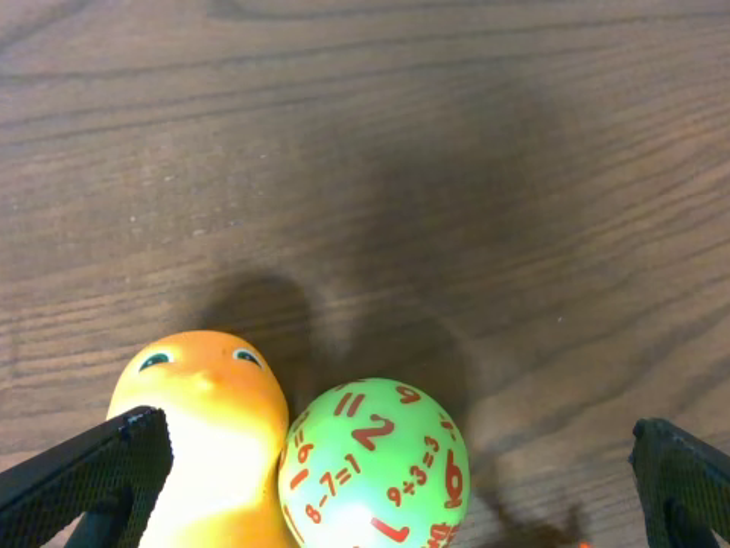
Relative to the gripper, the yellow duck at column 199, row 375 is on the left.
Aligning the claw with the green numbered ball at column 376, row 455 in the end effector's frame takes 0.006 m left and 0.040 m down.
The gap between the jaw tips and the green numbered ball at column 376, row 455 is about 0.057 m.
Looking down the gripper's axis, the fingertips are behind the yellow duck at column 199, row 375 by 0.056 m.
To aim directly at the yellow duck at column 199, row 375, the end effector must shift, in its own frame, down.
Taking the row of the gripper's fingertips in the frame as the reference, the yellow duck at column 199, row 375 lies above it.
